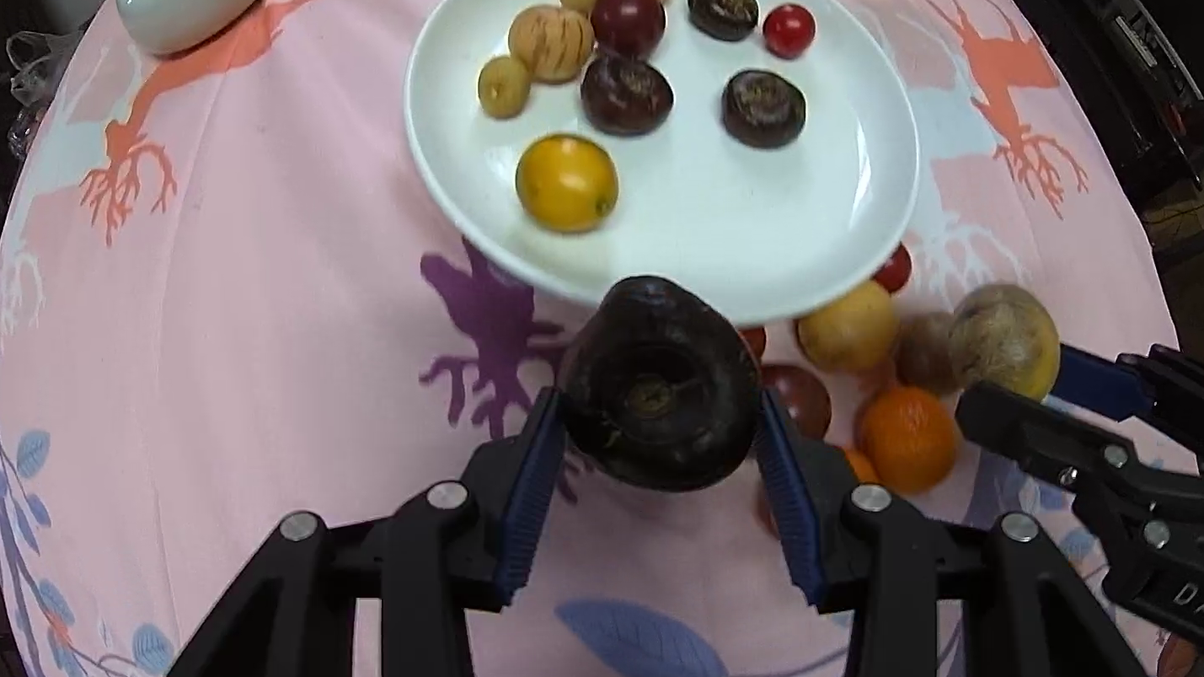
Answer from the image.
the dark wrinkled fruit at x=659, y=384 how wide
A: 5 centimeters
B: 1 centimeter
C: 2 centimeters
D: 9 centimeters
A
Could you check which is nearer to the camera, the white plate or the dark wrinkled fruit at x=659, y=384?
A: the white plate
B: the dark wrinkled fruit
B
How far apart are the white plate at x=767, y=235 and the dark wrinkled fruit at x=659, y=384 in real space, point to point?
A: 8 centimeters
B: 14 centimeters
B
